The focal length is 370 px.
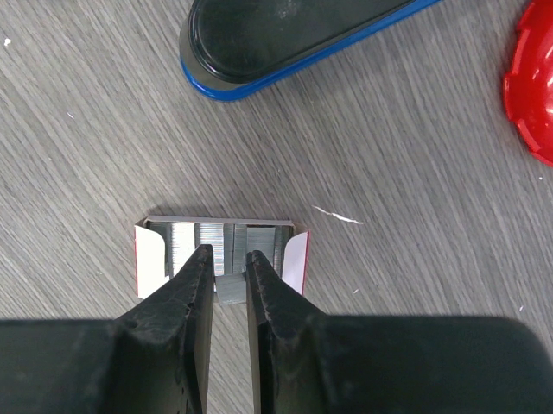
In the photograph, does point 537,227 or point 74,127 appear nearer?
point 74,127

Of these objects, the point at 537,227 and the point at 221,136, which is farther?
the point at 537,227

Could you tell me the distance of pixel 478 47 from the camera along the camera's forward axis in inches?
6.44

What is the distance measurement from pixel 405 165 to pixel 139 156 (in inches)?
4.69

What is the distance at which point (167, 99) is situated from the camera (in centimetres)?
15.4

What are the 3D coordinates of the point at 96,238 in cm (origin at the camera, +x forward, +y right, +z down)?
(16.8, -8.5, 1.5)

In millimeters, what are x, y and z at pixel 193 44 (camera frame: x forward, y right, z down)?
(94, -21, -42)

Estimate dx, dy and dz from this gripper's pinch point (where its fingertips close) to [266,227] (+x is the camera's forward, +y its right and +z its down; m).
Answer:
(0.015, 0.014, -0.011)

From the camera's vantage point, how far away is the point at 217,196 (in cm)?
16.9

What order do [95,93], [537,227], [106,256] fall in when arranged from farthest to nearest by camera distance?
1. [537,227]
2. [106,256]
3. [95,93]

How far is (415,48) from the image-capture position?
160 millimetres

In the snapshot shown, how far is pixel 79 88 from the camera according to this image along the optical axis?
148 mm

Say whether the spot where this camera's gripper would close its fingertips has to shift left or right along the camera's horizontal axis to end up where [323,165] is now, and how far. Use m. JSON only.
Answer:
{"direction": "right", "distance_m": 0.039}

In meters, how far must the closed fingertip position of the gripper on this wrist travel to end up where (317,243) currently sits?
0.05

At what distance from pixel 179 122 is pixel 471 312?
0.18 m

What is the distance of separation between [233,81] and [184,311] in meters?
0.06

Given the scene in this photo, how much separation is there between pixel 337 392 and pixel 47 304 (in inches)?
7.44

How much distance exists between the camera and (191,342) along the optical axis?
67 millimetres

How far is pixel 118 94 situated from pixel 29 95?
37 mm

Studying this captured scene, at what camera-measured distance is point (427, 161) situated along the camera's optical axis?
0.18m

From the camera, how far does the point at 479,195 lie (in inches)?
7.25

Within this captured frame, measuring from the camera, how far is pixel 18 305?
0.17 meters

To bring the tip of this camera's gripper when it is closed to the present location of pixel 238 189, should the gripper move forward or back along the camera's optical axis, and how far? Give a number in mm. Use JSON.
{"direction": "forward", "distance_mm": 21}

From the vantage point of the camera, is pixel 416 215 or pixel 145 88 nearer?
pixel 145 88

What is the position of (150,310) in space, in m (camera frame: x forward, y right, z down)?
(0.080, -0.028, 0.023)

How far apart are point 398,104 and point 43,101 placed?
0.15 m

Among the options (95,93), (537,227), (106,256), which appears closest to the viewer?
(95,93)
